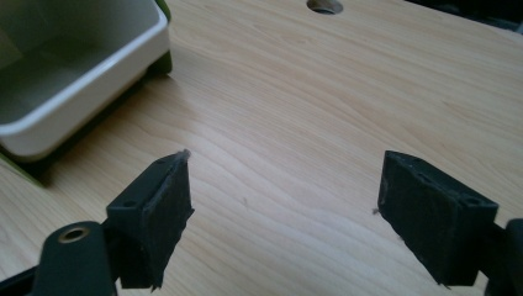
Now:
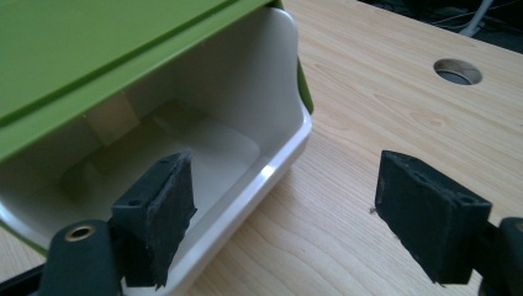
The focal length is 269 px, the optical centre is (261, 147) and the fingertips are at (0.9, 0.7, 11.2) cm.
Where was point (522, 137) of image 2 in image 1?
[366, 48]
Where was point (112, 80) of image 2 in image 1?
out of view
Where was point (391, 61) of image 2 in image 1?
[271, 0]
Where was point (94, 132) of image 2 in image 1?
out of view
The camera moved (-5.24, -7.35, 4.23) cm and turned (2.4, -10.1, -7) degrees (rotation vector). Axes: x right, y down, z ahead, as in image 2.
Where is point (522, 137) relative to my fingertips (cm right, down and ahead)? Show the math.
Same point in image 1: (366, 48)
Lens distortion: small
With the camera's turn undone = (366, 48) rotated by (-2.4, 10.1, 7) degrees = (435, 69)
Shift in x = 435 - 522 = -87 px
Pixels from centre = 435 - 261 = 174 px
Depth = (focal length * move right - pixels from centre * move ahead) / shift = (269 * (-5.24) - 174 * 4.23) / (-87) = (-1409.56 - 736.02) / (-87) = -2145.58 / (-87) = 24.7 cm
Right of the camera ~ 24.2 cm
Down from the camera ~ -0.9 cm
Offset = (right, down, depth) - fingertips = (24.2, -0.9, 24.7) - (0.9, 0.7, 11.2) = (23.3, -1.6, 13.5) cm
If I closed now, would that point be between the fingertips? no
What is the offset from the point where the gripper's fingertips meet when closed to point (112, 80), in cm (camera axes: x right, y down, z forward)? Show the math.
Same point in image 1: out of view, so can't triangulate
Estimated depth ~ 10.4 cm
Right of the camera = (x - centre x) * depth / focal length = (112 - 261) * 10.4 / 269 = -5.8 cm
Down from the camera = (y - centre y) * depth / focal length = (80 - 147) * 10.4 / 269 = -2.6 cm
Offset = (right, down, depth) - fingertips = (-5.8, -2.6, 10.4) - (0.9, 0.7, 11.2) = (-6.7, -3.3, -0.8) cm
If I closed now, would that point be between the fingertips? no
